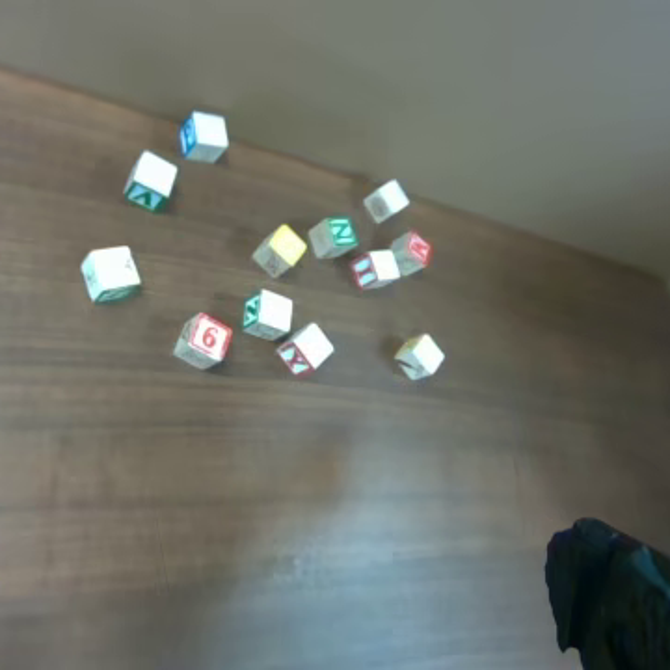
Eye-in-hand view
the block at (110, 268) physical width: 4 centimetres
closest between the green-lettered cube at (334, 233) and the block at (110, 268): The block
